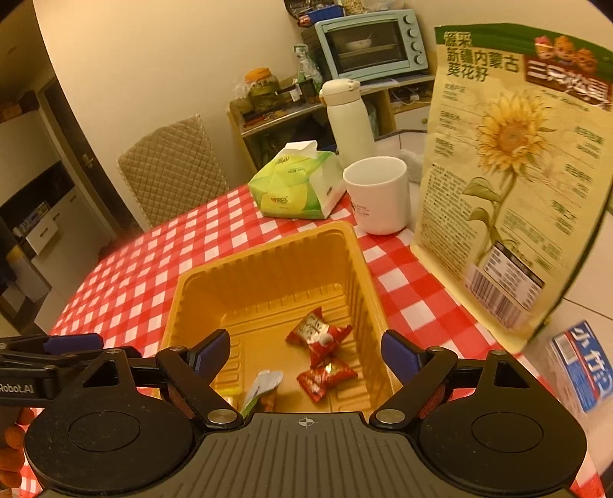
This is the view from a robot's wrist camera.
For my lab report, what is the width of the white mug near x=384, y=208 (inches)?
Best guess: 2.9 inches.
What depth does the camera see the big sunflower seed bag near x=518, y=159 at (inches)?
About 6.5 inches.
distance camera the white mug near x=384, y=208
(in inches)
13.2 inches or so.
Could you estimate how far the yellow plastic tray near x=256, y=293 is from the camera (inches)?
Depth: 13.5 inches.
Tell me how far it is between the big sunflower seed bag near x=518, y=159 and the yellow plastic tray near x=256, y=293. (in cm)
Straight line: 30.7 centimeters.
